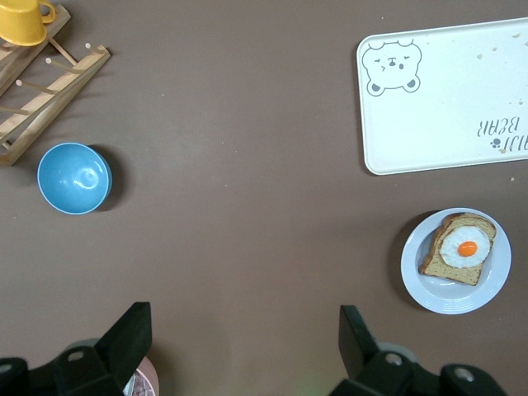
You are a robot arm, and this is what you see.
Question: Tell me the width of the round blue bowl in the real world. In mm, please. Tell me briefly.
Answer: About 134 millimeters across.

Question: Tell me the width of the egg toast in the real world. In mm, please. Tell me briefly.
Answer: About 105 millimeters across.

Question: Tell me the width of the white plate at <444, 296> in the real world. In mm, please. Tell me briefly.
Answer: About 216 millimeters across.

